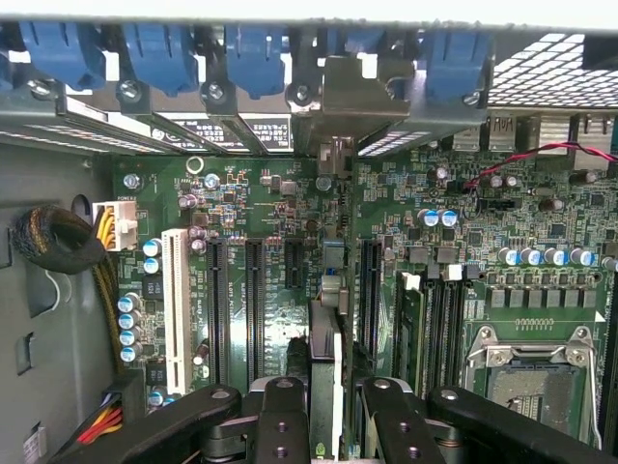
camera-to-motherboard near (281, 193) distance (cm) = 20.1
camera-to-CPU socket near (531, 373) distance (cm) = 21.4
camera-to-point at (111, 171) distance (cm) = 19.8
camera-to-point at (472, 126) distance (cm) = 9.4
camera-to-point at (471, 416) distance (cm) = 9.0
